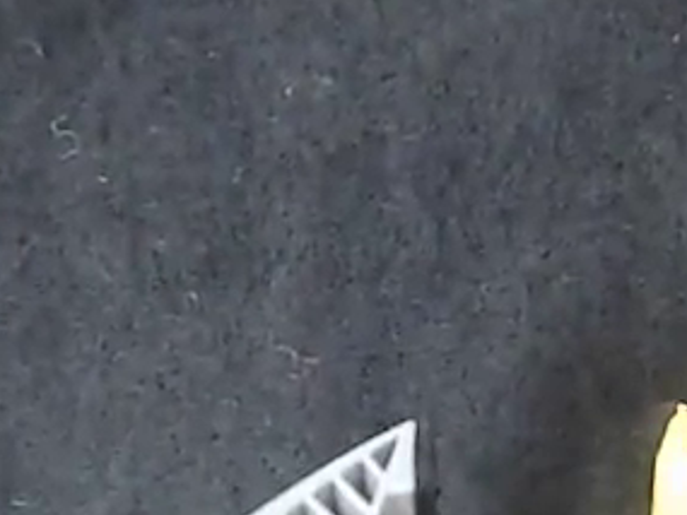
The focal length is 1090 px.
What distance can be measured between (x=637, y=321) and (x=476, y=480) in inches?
1.15

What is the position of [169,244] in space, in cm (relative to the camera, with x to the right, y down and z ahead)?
(-2.3, -0.2, 15.4)

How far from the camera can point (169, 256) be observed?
15.4cm

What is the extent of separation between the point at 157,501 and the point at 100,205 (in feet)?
0.14

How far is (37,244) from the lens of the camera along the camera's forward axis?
0.16 m

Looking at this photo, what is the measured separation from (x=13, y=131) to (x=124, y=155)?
1.7 cm

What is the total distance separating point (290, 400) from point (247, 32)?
0.05 m

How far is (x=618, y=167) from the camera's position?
0.451ft

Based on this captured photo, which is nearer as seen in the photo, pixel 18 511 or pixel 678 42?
pixel 678 42

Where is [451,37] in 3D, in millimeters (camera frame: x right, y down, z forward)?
(14, -29, 145)

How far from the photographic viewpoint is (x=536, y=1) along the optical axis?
14.2cm

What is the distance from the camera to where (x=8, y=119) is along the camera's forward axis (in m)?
0.16

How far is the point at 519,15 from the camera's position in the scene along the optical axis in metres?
0.14

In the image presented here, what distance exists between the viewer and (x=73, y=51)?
160 mm

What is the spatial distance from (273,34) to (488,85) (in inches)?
1.20

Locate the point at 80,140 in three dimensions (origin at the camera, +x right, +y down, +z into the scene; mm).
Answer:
(-36, -16, 159)

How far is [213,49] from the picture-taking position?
0.507 ft

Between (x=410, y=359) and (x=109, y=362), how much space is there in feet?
0.14

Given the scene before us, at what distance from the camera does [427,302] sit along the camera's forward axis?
14.3 centimetres
